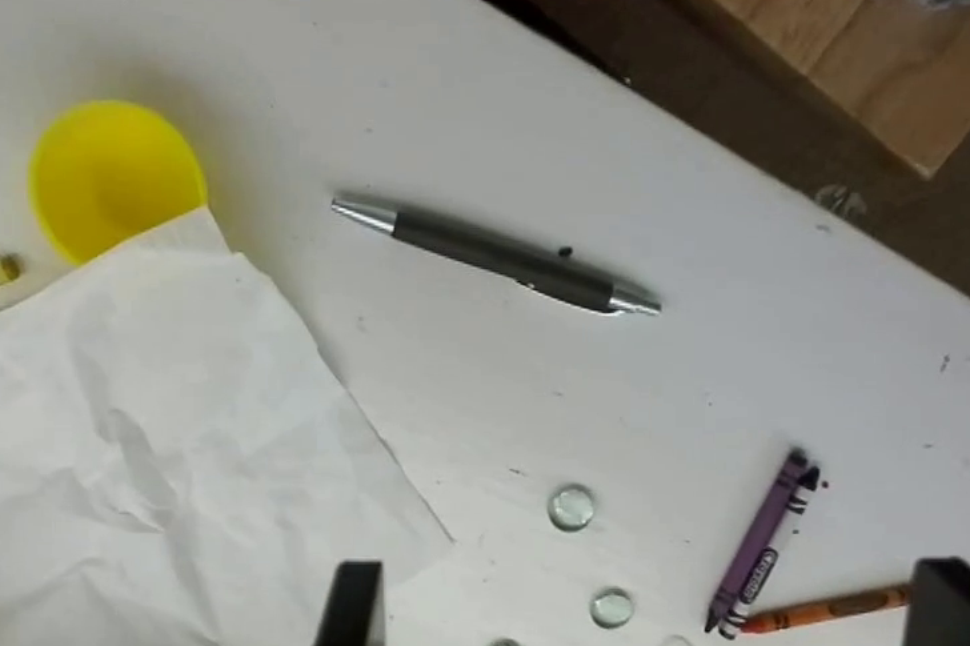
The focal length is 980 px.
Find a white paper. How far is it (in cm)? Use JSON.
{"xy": [113, 468], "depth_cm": 39.2}
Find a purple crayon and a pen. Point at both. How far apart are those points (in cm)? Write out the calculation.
Purple crayon: pixel (770, 514), depth ≈ 43.4 cm
Pen: pixel (427, 231), depth ≈ 37.6 cm
Offset in the image plane ≈ 18.8 cm
Depth offset = 43.4 - 37.6 = 5.8 cm
Straight-line distance = √(offset in the image plane² + depth offset²) = √(18.8² + 5.8²) = 19.7 cm
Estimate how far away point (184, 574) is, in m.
0.417
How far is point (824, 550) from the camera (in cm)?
44.9
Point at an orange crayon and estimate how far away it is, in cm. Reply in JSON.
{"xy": [860, 604], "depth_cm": 45.5}
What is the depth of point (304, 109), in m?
0.364
